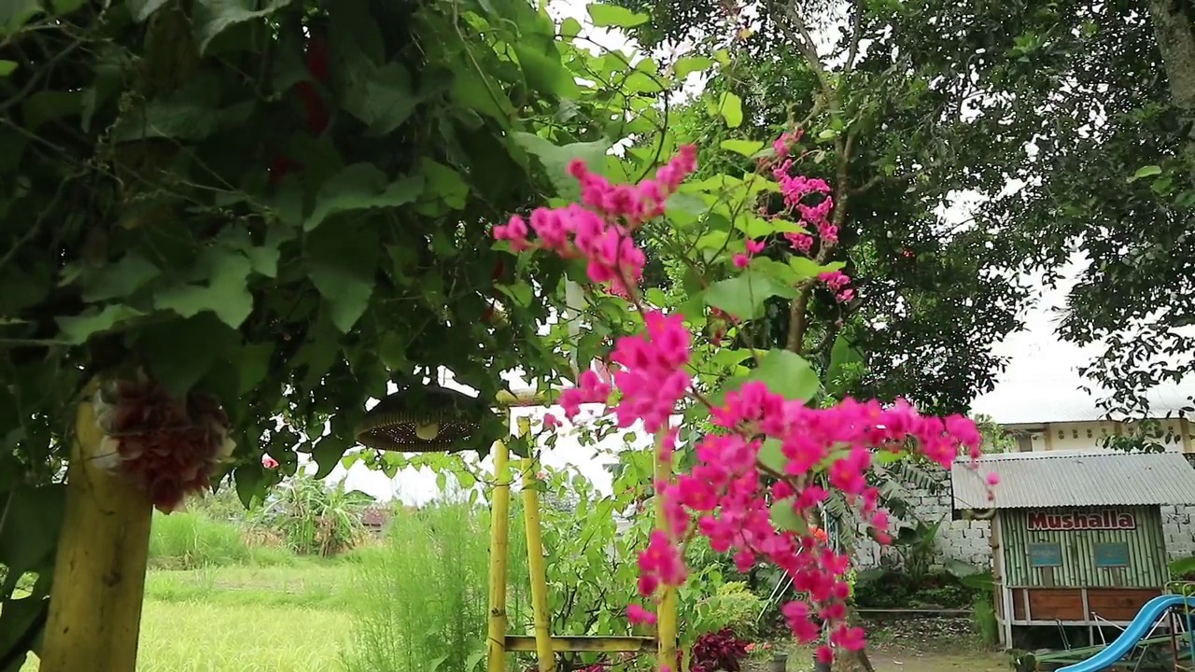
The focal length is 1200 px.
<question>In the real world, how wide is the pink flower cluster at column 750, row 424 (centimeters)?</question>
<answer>Approximately 41.0 cm.</answer>
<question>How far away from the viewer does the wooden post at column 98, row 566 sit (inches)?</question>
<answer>Approximately 57.2 in.</answer>
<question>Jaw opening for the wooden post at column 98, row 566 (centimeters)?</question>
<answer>Approximately 10.8 cm.</answer>
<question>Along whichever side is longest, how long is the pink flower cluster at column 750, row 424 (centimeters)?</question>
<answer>Approximately 59.1 cm.</answer>
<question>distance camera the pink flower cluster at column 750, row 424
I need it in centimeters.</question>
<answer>Approximately 125.8 cm.</answer>
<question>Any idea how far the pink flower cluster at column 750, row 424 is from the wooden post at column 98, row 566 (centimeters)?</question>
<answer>Approximately 81.0 cm.</answer>
